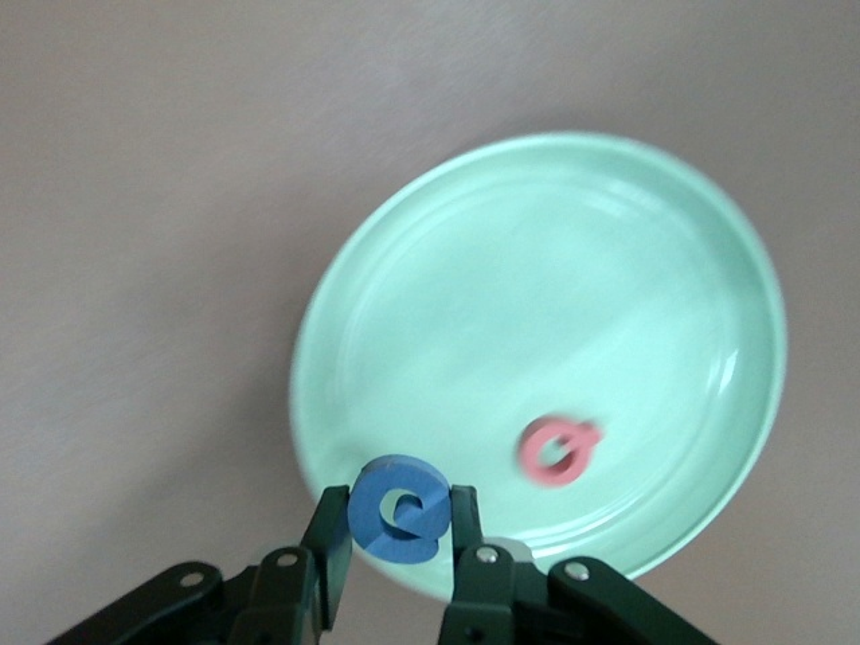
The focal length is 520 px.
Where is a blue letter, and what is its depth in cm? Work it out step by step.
Location: (397, 526)
Edges: (379, 558), (421, 459)
Apparent size = √((421 − 379)² + (558 − 459)²) = 108 px
Real size ≈ 3.2 cm
Distance from the camera = focal length × real size / apparent size = 520 × 3.2 / 108 = 15.4 cm
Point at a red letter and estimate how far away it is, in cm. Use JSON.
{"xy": [558, 450], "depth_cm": 23.5}
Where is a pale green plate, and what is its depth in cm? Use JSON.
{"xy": [538, 309], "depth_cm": 22.0}
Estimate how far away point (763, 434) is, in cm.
22.0
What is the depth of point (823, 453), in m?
0.26
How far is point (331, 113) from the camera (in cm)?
19.5
